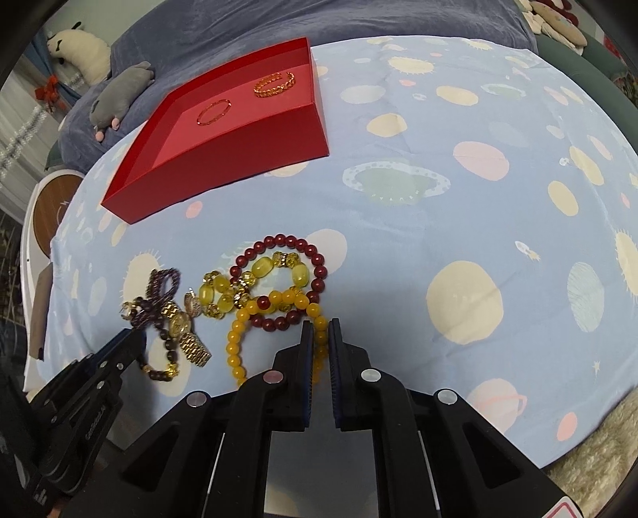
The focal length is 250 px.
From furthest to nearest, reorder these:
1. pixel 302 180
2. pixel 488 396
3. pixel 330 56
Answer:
pixel 330 56 → pixel 302 180 → pixel 488 396

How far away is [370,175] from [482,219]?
81mm

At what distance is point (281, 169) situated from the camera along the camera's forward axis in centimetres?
18.3

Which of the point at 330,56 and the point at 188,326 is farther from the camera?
the point at 330,56

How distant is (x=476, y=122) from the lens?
161 mm

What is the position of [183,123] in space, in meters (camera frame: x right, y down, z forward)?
(-0.207, -0.220, 0.285)

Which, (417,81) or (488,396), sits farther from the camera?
(417,81)

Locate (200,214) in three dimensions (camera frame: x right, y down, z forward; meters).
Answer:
(-0.101, -0.045, 0.188)

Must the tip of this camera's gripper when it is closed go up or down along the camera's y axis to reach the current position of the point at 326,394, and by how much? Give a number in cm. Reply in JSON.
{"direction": "down", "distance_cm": 2.9}

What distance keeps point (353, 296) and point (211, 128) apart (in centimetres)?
26.7

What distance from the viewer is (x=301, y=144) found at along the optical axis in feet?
0.534

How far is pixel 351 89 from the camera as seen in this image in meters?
0.215

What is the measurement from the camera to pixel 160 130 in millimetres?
263

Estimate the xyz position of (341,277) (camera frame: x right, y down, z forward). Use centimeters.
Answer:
(1.2, 0.5, 13.9)

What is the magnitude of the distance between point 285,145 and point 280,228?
0.063 m

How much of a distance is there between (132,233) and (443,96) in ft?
1.183

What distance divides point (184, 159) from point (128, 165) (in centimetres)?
14.5

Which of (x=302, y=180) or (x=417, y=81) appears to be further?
(x=417, y=81)

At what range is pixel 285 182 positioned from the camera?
17.6 cm

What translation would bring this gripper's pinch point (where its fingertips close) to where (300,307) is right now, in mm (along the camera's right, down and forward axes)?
(-12, -16, 1)

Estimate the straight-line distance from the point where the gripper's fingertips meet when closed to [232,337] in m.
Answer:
0.053

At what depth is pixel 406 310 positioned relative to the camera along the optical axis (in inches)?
4.86

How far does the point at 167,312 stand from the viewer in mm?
154

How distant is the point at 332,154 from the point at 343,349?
14.6cm

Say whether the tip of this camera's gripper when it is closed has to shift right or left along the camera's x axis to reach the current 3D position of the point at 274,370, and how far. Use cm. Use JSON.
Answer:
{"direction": "left", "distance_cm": 1.7}

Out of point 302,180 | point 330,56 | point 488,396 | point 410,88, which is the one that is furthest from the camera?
point 330,56

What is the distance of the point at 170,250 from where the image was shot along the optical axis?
18.3cm
